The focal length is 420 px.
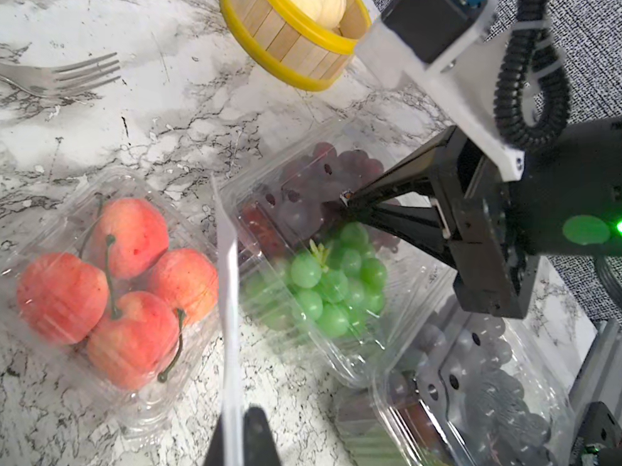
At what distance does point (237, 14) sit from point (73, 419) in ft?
1.146

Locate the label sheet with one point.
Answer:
(229, 296)

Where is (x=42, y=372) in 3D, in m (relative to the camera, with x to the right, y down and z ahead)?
(-0.126, 0.062, 0.184)

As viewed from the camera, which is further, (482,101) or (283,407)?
(283,407)

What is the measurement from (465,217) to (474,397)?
0.135 meters

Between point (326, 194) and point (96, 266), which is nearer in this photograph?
point (96, 266)

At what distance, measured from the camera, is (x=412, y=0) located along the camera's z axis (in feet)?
0.553

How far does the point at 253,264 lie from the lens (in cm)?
24.1

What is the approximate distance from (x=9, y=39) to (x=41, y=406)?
0.214 metres

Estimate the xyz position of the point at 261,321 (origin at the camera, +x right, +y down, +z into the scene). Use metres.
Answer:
(-0.034, 0.052, 0.272)

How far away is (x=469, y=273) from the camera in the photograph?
0.210m

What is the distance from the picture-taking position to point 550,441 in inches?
12.53

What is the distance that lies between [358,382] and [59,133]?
0.221 meters

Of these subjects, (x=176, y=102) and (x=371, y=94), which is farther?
(x=371, y=94)

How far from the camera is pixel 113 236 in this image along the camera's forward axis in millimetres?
195

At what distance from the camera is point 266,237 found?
23.9 centimetres

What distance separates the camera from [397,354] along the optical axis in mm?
263

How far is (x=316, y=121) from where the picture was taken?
43.0cm
